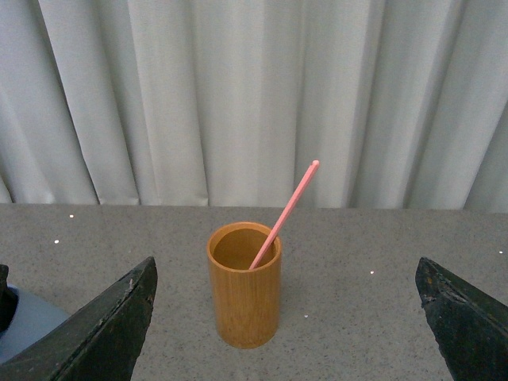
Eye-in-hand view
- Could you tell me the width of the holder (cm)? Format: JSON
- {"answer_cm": 7.6}
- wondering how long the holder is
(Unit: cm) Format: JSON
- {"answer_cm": 14.9}
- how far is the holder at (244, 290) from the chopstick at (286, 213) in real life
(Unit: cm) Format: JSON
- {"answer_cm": 9.1}
